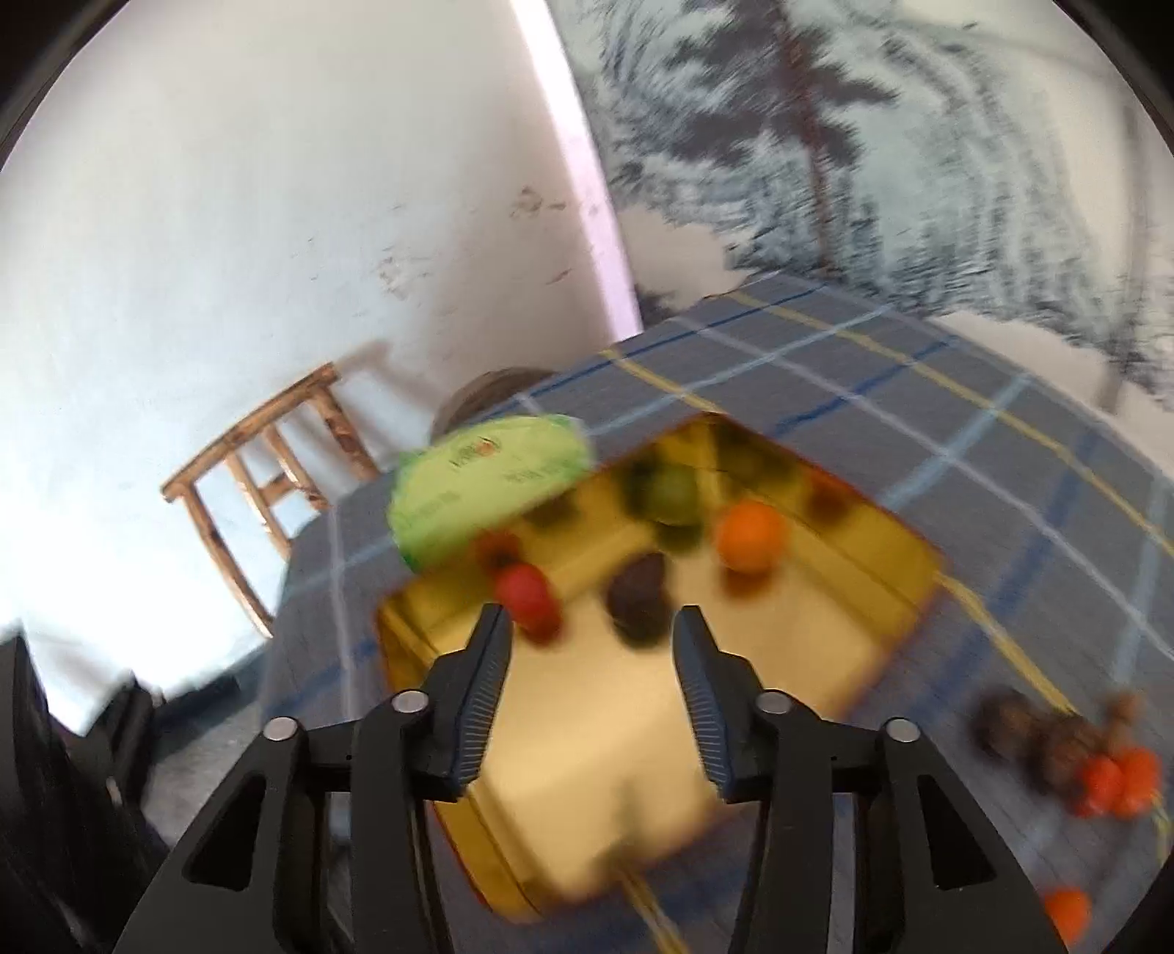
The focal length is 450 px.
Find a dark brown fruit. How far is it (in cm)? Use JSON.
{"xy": [637, 601], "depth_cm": 21.4}
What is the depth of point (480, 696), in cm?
8.2
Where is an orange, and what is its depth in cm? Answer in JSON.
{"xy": [752, 531], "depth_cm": 22.0}
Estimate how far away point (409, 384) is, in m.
0.89
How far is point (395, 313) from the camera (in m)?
0.80
